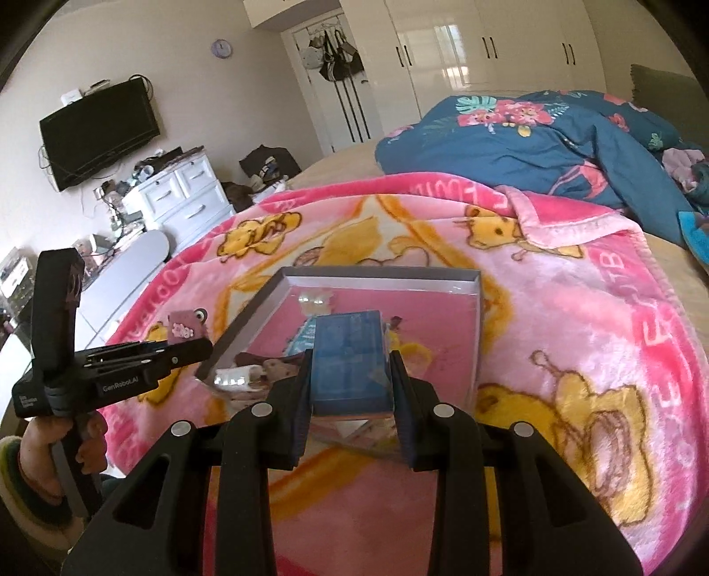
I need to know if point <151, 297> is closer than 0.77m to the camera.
Yes
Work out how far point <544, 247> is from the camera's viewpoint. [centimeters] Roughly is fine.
Its depth is about 34cm.
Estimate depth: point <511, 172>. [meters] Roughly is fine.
0.43m or so.
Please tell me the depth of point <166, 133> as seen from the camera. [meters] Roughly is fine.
It's 1.32m away.
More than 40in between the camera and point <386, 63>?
Yes
